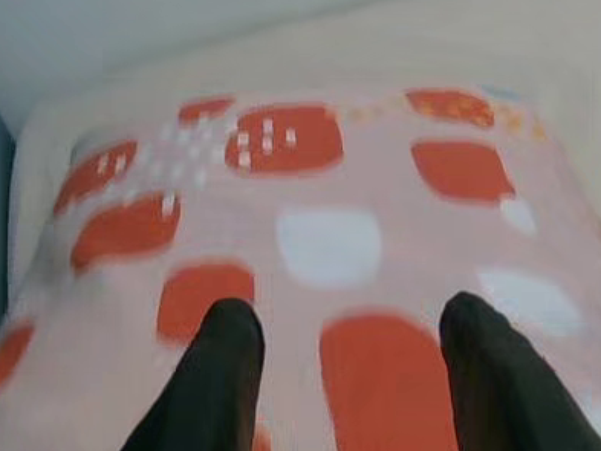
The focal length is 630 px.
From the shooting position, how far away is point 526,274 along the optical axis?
253 mm

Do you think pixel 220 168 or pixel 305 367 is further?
pixel 220 168

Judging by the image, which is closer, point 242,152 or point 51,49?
point 242,152

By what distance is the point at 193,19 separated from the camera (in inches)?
33.42

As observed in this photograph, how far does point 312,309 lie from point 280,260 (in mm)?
29

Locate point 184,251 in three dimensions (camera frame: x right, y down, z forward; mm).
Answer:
(-46, 10, 248)

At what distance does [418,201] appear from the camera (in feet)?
0.92

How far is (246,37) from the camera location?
0.85 meters

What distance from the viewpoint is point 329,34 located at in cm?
82.0

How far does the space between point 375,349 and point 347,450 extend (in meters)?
0.04

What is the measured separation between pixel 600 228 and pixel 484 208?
7.2 cm

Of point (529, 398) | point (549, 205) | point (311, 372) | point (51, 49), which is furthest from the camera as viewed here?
point (51, 49)

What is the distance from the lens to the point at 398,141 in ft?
1.06

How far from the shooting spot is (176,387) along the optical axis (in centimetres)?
7.7

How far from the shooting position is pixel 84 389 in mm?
198

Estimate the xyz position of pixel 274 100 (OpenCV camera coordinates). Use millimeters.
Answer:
(-15, -73, 366)

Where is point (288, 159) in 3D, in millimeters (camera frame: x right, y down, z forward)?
(-6, -32, 307)

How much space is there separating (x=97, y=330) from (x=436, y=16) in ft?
2.35

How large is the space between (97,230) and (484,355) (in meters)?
0.22

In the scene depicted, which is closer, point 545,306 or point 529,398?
point 529,398

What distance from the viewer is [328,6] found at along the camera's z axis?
35.11 inches

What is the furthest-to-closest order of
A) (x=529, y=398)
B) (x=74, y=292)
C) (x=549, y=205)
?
1. (x=549, y=205)
2. (x=74, y=292)
3. (x=529, y=398)

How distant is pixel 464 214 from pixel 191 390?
0.724 feet
